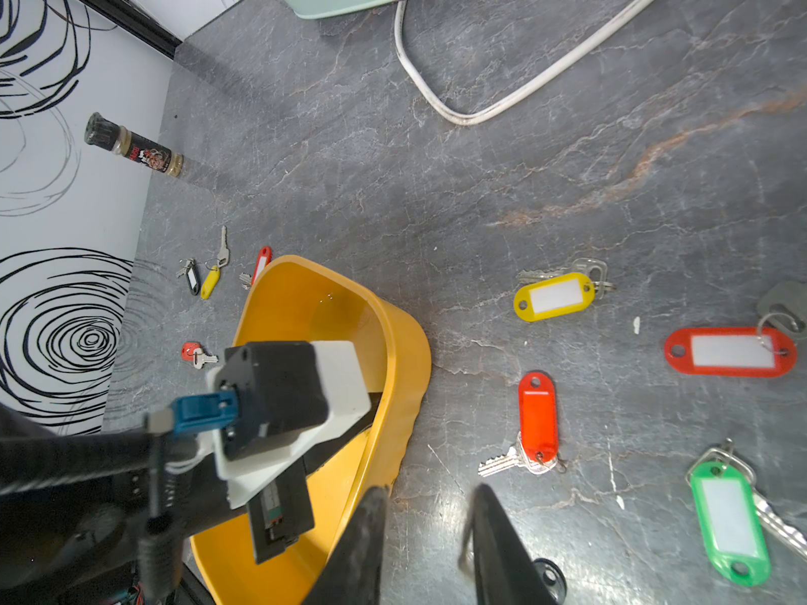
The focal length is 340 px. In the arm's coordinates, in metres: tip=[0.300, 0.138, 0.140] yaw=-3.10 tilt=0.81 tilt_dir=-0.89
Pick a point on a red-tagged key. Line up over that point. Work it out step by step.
Red-tagged key: pixel (536, 389)
Spot straight below the gripper: (545, 423)
Gap right in the picture ≈ -0.005 m
Gap up in the picture ≈ 0.018 m
Picture right, in the arm's axes = (cos(yaw), sin(yaw)) = (cos(-3.10), sin(-3.10)) = (-0.999, -0.042)
Picture up, in the arm's axes = (-sin(yaw), cos(yaw)) = (0.042, -0.999)
Move = gap right × picture right + gap up × picture up = -0.005 × (-0.999, -0.042) + 0.018 × (0.042, -0.999) = (0.006, -0.018) m
Goal = tip + move = (0.300, 0.138) + (0.006, -0.018) = (0.306, 0.120) m
Length of the move = √(0.006² + (-0.018)²) = 0.019 m
Lined up already (within 0.02 m)? 0.019 < 0.02, so yes
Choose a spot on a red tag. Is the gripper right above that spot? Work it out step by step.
Red tag: pixel (708, 351)
Spot straight below the gripper: (545, 423)
Gap right in the picture ≈ 0.080 m
Gap up in the picture ≈ 0.040 m
Picture right, in the arm's axes = (cos(yaw), sin(yaw)) = (cos(-3.10), sin(-3.10)) = (-0.999, -0.042)
Picture up, in the arm's axes = (-sin(yaw), cos(yaw)) = (0.042, -0.999)
Move = gap right × picture right + gap up × picture up = 0.080 × (-0.999, -0.042) + 0.040 × (0.042, -0.999) = (-0.078, -0.043) m
Goal = tip + move = (0.300, 0.138) + (-0.078, -0.043) = (0.222, 0.095) m
Length of the move = √((-0.078)² + (-0.043)²) = 0.089 m
Lined up (within 0.02 m)? 0.089 ≥ 0.02, so no
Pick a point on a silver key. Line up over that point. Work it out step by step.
Silver key: pixel (799, 301)
Spot straight below the gripper: (545, 423)
Gap right in the picture ≈ 0.115 m
Gap up in the picture ≈ 0.061 m
Picture right, in the arm's axes = (cos(yaw), sin(yaw)) = (cos(-3.10), sin(-3.10)) = (-0.999, -0.042)
Picture up, in the arm's axes = (-sin(yaw), cos(yaw)) = (0.042, -0.999)
Move = gap right × picture right + gap up × picture up = 0.115 × (-0.999, -0.042) + 0.061 × (0.042, -0.999) = (-0.112, -0.066) m
Goal = tip + move = (0.300, 0.138) + (-0.112, -0.066) = (0.188, 0.072) m
Length of the move = √((-0.112)² + (-0.066)²) = 0.130 m
Lined up already (within 0.02 m)? 0.130 ≥ 0.02, so no
